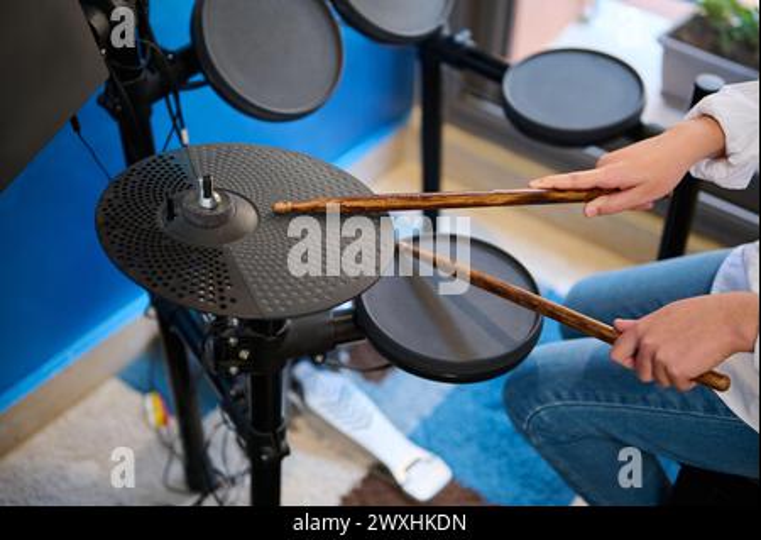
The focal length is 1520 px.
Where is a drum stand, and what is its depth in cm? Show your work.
Location: (261, 378)
Edges: (251, 501), (264, 322)
Size in pixels = √((264 - 251)² + (501 - 322)²) = 179 px
Physical size ≈ 18.8 cm
Depth = focal length × physical size / size in pixels = 1520 × 18.8 / 179 = 159.6 cm
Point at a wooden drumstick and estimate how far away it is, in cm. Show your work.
Location: (442, 200)
Edges: (273, 207), (607, 193)
Size in pixels = √((607 - 273)² + (207 - 193)²) = 334 px
Physical size ≈ 33.0 cm
Depth = focal length × physical size / size in pixels = 1520 × 33.0 / 334 = 150.2 cm
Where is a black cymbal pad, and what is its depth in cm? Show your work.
Location: (229, 232)
Edges: (100, 212), (377, 256)
Size in pixels = √((377 - 100)² + (256 - 212)²) = 280 px
Physical size ≈ 26.7 cm
Depth = focal length × physical size / size in pixels = 1520 × 26.7 / 280 = 144.9 cm
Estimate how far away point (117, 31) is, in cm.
155.5
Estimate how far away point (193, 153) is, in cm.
154.9
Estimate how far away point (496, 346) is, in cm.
158.2
